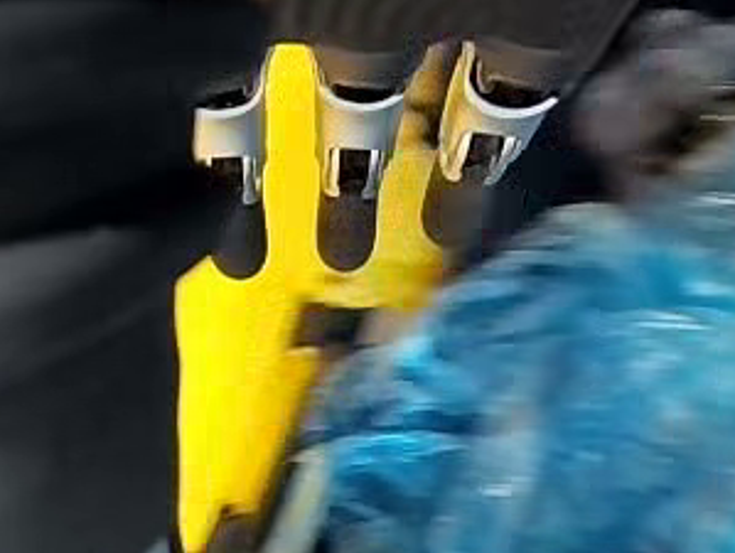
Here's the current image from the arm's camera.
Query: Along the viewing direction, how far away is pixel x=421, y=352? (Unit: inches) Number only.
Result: 13.0
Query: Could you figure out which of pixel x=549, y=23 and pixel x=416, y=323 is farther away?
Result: pixel x=416, y=323
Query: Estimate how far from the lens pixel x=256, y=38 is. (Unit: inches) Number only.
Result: 2.5
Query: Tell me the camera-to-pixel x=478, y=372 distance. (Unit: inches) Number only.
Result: 12.9
